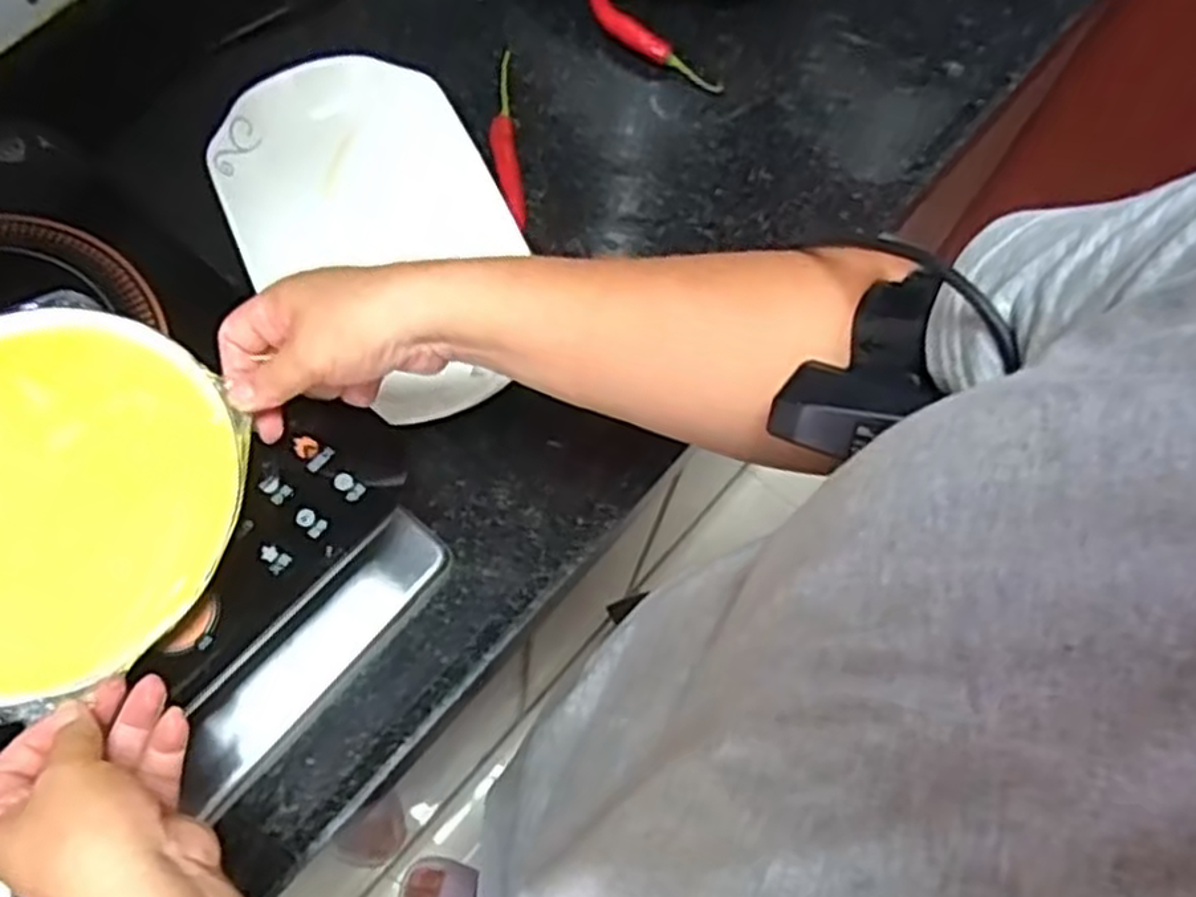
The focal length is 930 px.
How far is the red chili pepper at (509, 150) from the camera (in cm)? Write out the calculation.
Edge pixels: (501, 53), (521, 229)
True size ~ 12.9 cm
Size in pixels = sqrt((521 - 501)**2 + (229 - 53)**2) = 177 px
Distance = focal length * true size / size in pixels = 930 * 12.9 / 177 = 67.8 cm
